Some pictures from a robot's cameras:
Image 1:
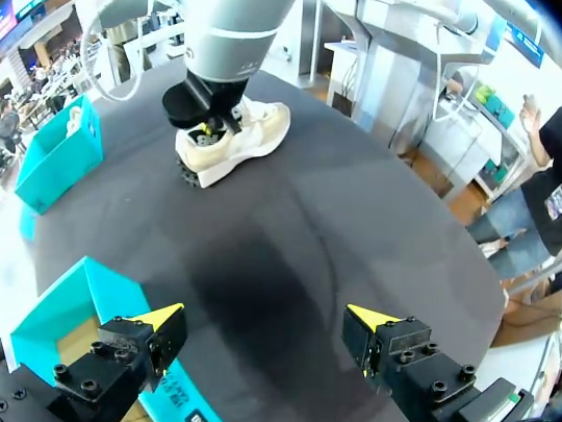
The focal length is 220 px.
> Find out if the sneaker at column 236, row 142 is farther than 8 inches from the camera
yes
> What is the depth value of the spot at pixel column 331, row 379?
Close to 10.1 inches.
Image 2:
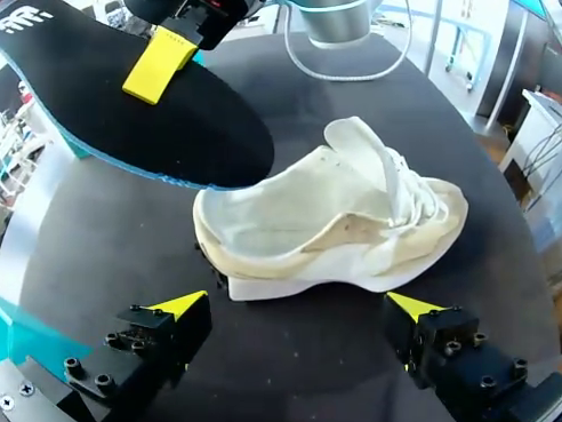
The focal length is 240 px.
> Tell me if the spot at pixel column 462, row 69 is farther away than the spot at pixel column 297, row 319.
yes
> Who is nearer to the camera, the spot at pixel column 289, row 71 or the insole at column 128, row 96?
The insole at column 128, row 96, I think.
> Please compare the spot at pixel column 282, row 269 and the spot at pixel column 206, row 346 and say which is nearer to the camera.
That's the spot at pixel column 282, row 269.
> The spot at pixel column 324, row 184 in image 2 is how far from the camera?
Close to 8.5 inches.
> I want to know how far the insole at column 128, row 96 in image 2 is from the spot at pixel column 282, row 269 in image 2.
roughly 6.0 inches
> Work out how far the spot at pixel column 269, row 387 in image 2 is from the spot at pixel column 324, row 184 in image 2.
Just about 8.0 inches.
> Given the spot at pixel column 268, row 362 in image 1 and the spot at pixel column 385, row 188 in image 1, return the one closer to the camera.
The closer one is the spot at pixel column 268, row 362 in image 1.
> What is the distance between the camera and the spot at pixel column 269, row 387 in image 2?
It's roughly 7.5 inches from the lens.
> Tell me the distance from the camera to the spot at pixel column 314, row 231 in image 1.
Maybe 15.2 inches.
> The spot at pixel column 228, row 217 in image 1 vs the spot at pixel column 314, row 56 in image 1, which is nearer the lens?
It looks like the spot at pixel column 228, row 217 in image 1 is nearer.
